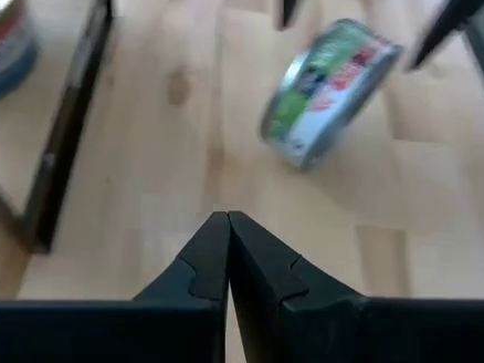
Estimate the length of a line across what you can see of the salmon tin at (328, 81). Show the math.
True size ≈ 7.9 cm
Endpoints: (276, 149), (369, 30)
Size in the image = √((369 − 276)² + (149 − 30)²) = 151 px
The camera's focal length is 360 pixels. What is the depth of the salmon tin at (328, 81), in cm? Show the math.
Distance from the camera = focal length × true size ÷ size in the image = 360 × 7.9 ÷ 151 = 18.8 cm
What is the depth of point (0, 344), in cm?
3.6
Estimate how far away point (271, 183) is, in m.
0.223
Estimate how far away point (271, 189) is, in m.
0.221
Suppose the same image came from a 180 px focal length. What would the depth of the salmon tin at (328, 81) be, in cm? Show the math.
Distance from the camera = focal length × true size ÷ size in the image = 180 × 7.9 ÷ 151 = 9.4 cm
